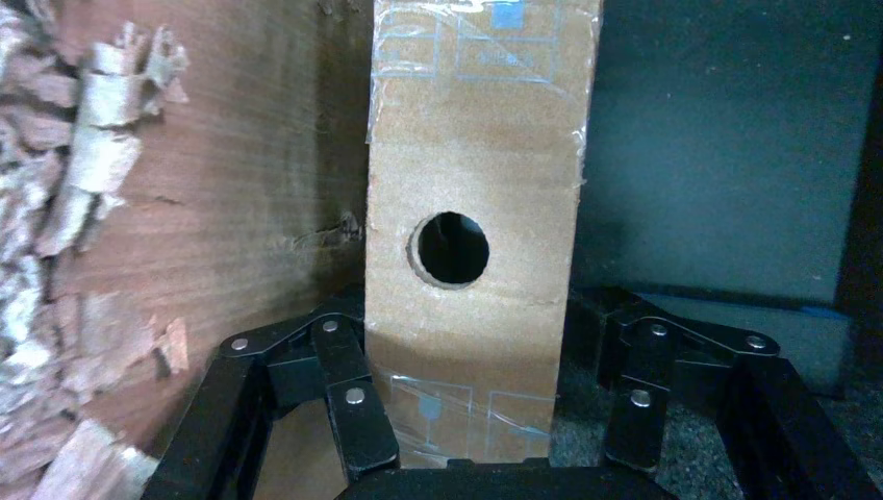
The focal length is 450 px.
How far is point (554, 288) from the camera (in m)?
0.111
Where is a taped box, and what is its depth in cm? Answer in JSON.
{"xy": [482, 70], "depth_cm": 10.5}
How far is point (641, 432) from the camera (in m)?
0.084
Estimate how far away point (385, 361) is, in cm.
12.0
